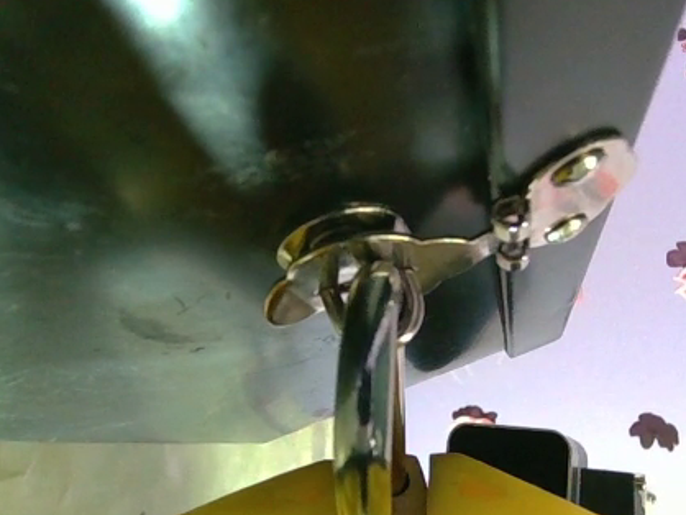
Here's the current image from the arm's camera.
Find the distance between the hasp located at [345, 251] and the camera.
[1] 49 cm
[2] 14 cm
[3] 27 cm
[4] 8 cm
4
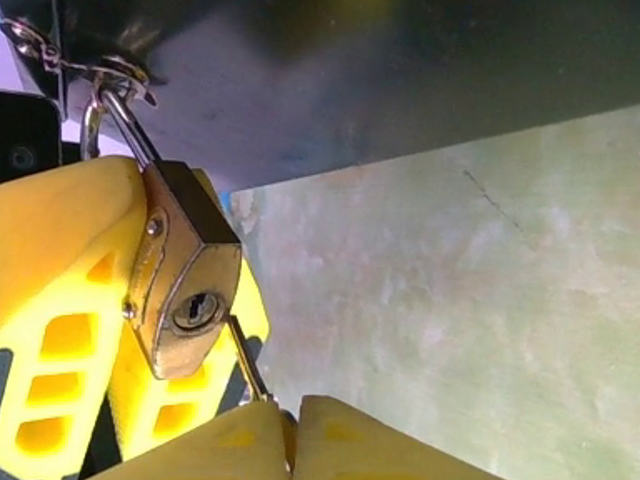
Find the distance between the brass padlock located at [180, 270] and the camera.
[1] 10 cm
[2] 16 cm
1
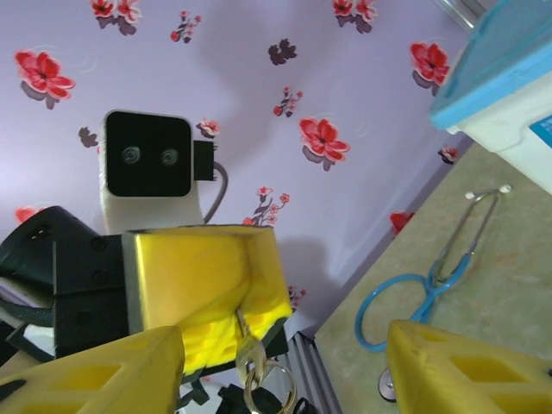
Find the distance between pixel [39, 296] and the camera.
[1] 34 cm
[2] 20 cm
2
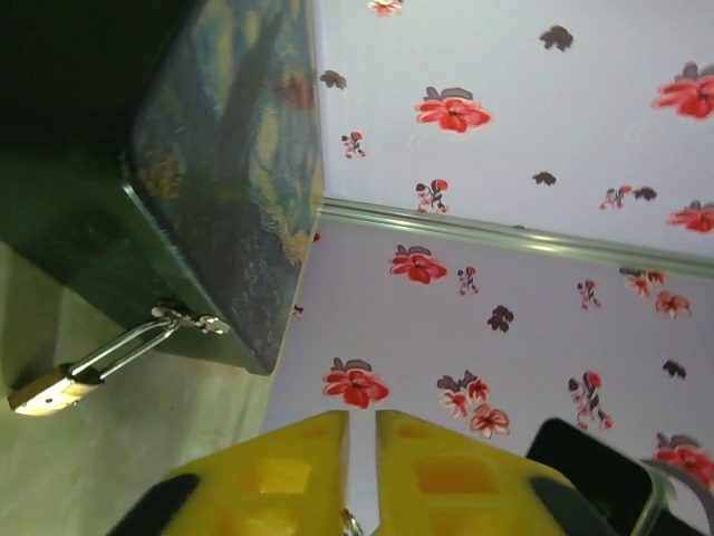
Find the distance between pixel [276, 442] and the camera.
[1] 7 cm
[2] 2 cm
[3] 4 cm
1
